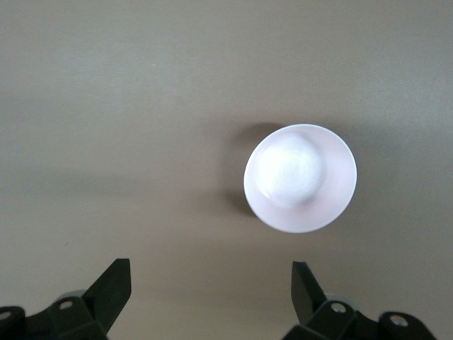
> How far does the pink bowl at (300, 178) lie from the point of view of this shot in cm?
33.4 centimeters
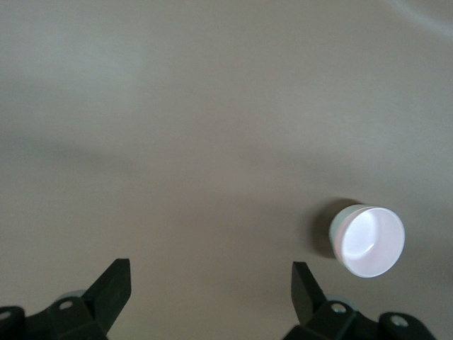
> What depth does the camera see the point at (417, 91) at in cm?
45.7 centimeters
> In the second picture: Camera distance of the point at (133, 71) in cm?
42.3 centimeters
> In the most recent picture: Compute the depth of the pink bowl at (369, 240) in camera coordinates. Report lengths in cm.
47.0 centimeters
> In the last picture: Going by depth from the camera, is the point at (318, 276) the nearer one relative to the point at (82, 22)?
No
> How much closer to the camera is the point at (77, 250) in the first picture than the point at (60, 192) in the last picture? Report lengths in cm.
9.3 centimeters
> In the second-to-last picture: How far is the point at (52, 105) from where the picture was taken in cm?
31.7 centimeters
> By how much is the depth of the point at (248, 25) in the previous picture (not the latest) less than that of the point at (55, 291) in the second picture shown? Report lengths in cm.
18.7 centimeters
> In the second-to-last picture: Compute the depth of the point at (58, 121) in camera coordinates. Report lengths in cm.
32.1 centimeters
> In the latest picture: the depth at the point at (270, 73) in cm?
43.7 centimeters
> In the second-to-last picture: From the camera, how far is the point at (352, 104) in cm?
31.6 centimeters
